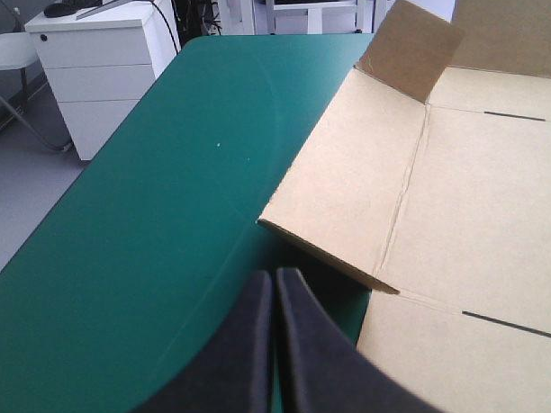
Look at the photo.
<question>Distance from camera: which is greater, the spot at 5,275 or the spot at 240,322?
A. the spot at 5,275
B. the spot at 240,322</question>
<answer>A. the spot at 5,275</answer>
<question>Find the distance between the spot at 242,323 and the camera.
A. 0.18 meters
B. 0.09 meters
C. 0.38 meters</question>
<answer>B. 0.09 meters</answer>
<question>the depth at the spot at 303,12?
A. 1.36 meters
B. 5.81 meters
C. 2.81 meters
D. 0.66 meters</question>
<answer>C. 2.81 meters</answer>
